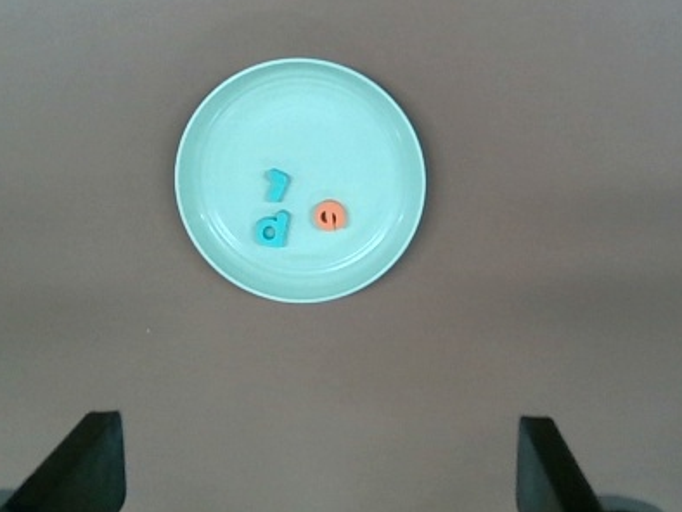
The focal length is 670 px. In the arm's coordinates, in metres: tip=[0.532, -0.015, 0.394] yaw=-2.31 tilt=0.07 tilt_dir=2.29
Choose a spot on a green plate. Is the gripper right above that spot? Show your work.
Green plate: at (222, 109)
Spot straight below the gripper: (357, 172)
Offset right in the picture ≈ -0.106 m
Offset up in the picture ≈ 0.052 m
Picture right, in the arm's axes = (cos(yaw), sin(yaw)) = (cos(-2.31), sin(-2.31)) = (-0.674, -0.739)
Picture up, in the arm's axes = (-sin(yaw), cos(yaw)) = (0.739, -0.674)
Move = offset right × picture right + offset up × picture up = -0.106 × (-0.674, -0.739) + 0.052 × (0.739, -0.674) = (0.110, 0.043) m
Goal = tip + move = (0.532, -0.015) + (0.110, 0.043) = (0.642, 0.028) m
Distance to move = √(0.110² + 0.043²) = 0.118 m
Lined up (within 0.02 m)? 0.118 ≥ 0.02, so no
